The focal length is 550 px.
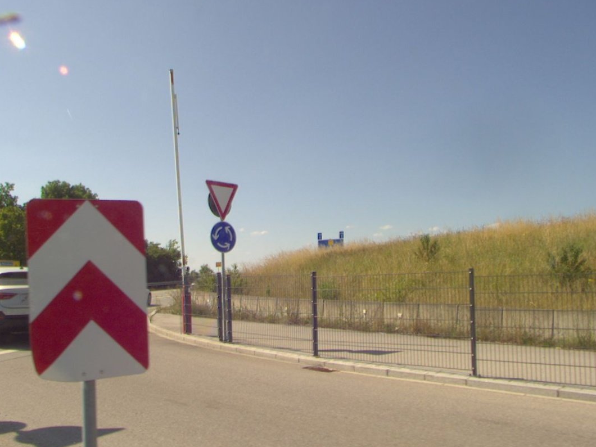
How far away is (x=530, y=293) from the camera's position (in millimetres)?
15585

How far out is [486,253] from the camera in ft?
60.9

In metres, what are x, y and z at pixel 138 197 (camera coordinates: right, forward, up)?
(-0.78, 2.63, 0.12)

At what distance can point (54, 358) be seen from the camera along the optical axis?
8727 mm

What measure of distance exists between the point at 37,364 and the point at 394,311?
8.58 m

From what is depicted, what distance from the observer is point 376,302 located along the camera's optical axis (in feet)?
46.4

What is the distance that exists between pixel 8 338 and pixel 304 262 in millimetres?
15736

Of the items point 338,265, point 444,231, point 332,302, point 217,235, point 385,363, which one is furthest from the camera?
point 444,231

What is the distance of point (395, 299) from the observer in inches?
614

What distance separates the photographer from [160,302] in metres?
2.53

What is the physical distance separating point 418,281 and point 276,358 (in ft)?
26.6

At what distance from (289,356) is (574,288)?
9947 millimetres

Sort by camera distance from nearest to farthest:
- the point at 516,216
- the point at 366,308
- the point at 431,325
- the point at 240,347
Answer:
1. the point at 240,347
2. the point at 431,325
3. the point at 366,308
4. the point at 516,216

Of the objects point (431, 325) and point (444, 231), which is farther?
point (444, 231)

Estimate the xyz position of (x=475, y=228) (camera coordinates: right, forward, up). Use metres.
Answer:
(7.52, 24.48, -0.25)

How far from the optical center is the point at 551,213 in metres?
25.5

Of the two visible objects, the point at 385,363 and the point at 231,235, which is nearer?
the point at 385,363

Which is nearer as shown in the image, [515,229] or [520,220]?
[515,229]

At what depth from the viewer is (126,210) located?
2.28 meters

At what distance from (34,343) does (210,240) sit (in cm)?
426

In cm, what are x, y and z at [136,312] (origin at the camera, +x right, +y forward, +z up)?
(-68, 227, -36)

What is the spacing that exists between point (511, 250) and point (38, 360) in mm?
17741

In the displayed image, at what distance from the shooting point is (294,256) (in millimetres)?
27117
